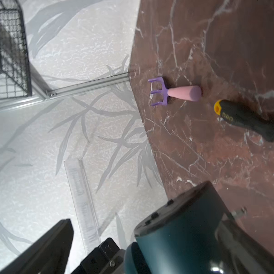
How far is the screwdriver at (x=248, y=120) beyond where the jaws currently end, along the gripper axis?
~116 mm
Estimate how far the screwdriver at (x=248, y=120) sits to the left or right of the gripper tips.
right 127 mm
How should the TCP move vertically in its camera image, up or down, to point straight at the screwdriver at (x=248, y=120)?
up
